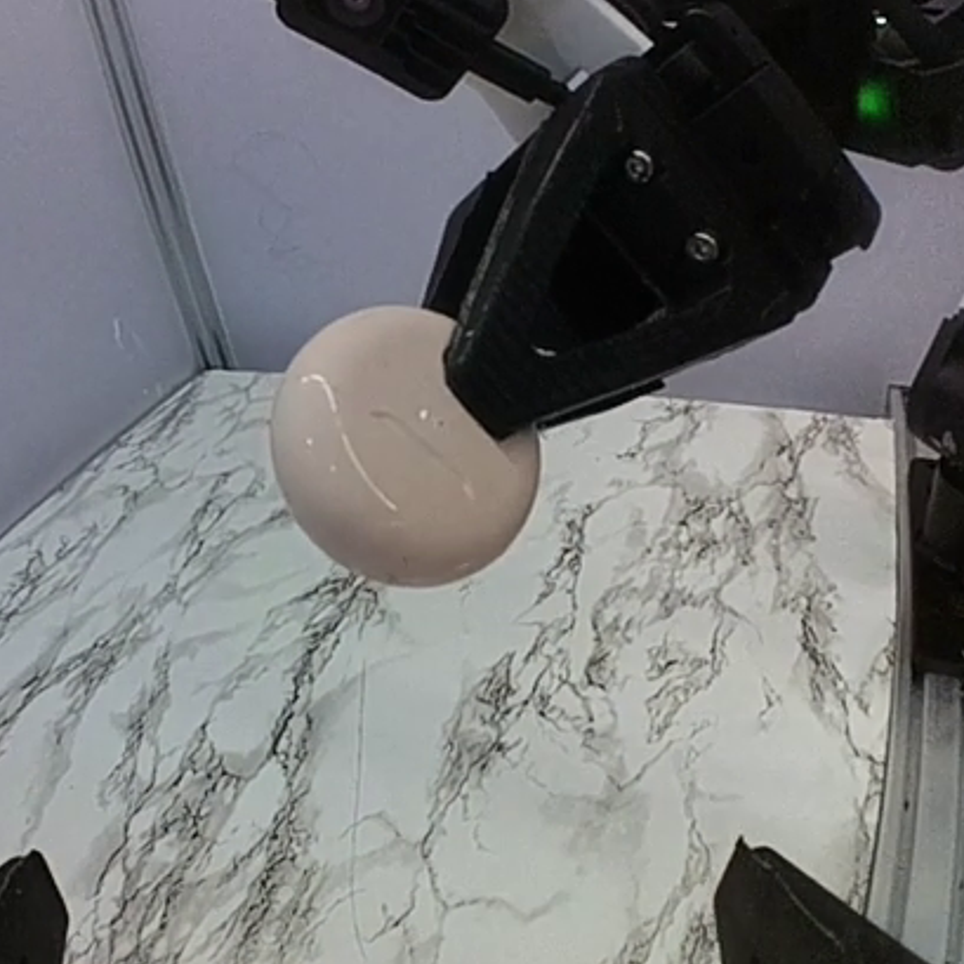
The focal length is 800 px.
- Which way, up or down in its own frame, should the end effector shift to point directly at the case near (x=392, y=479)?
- up
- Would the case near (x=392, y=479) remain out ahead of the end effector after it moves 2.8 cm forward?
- yep
